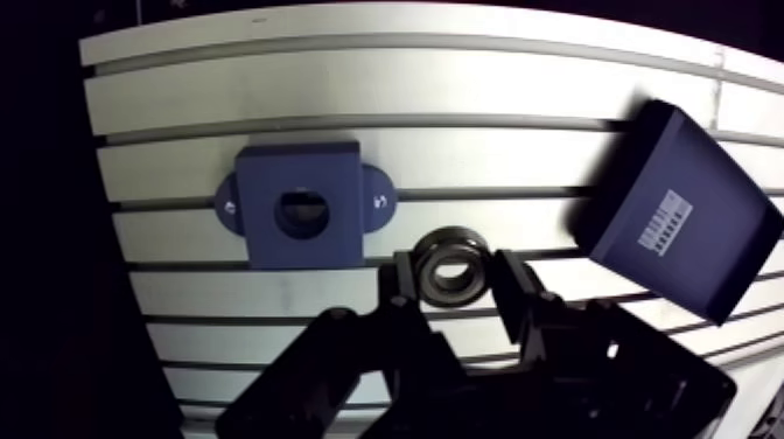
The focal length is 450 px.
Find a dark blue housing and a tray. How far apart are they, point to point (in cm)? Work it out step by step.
Dark blue housing: at (331, 175), depth ~ 26.2 cm
Tray: at (653, 164), depth ~ 25.7 cm
Offset in the image plane ~ 21.3 cm
Depth offset = 26.2 - 25.7 = 0.5 cm
Total distance = sqrt(offset in the image plane**2 + depth offset**2) = sqrt(21.3**2 + 0.5**2) = 21.3 cm
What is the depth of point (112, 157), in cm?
27.3
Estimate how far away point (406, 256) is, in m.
0.172
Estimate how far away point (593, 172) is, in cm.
29.4
